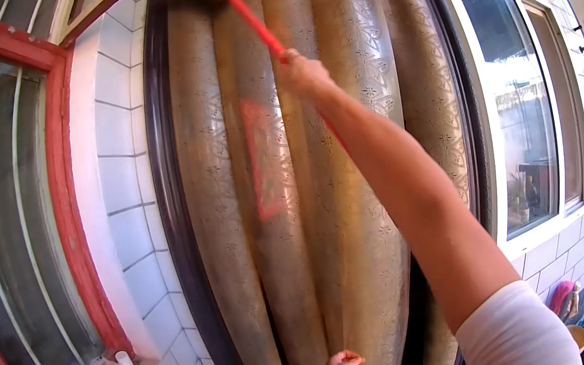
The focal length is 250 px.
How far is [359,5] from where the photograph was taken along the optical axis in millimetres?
507

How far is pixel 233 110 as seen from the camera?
622 millimetres

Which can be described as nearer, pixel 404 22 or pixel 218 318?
pixel 404 22

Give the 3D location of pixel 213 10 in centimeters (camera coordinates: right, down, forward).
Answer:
(-22.1, -47.2, 55.3)

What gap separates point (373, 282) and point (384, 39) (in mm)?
558

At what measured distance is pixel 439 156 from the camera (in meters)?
0.553

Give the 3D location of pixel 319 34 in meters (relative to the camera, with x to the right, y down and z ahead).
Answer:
(0.064, -0.356, 0.532)

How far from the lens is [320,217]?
587 mm

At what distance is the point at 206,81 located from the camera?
0.585 meters

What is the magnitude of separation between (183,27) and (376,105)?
1.857 feet

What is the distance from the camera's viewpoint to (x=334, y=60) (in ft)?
1.683

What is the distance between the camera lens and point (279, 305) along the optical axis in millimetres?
621

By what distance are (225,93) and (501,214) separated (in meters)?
0.870

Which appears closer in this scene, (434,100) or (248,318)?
(434,100)

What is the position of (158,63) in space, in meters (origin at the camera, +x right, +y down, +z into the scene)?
(-0.384, -0.336, 0.591)

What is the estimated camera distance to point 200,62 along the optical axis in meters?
0.578

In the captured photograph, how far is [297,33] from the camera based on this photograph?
0.547m

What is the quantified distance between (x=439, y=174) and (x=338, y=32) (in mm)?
455

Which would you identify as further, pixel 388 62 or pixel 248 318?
pixel 248 318

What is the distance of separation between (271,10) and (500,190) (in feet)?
2.718

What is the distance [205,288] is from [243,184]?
0.307 metres
